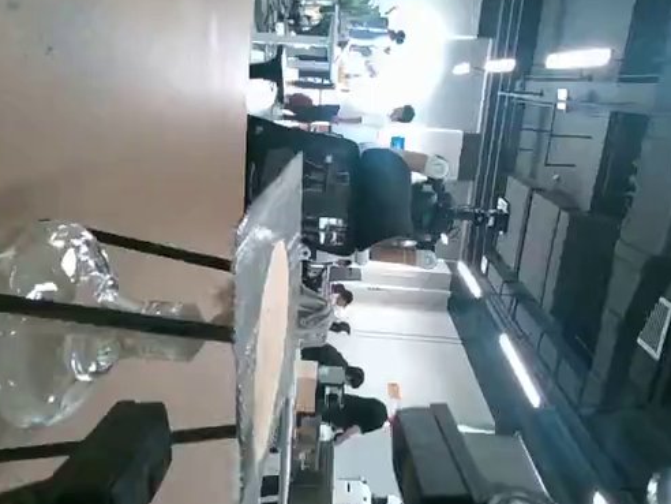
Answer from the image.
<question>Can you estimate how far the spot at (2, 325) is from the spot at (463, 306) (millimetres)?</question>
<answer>Just about 6596 mm.</answer>
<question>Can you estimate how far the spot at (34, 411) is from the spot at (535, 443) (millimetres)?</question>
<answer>Just about 5763 mm.</answer>
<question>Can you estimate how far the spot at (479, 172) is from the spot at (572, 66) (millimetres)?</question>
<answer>Just about 1518 mm.</answer>
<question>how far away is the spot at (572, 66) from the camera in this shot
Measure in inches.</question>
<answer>Roughly 194.5 in from the viewpoint.</answer>
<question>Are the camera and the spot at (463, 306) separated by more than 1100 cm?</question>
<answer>no</answer>
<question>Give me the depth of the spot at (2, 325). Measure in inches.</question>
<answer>6.8 in from the camera.</answer>
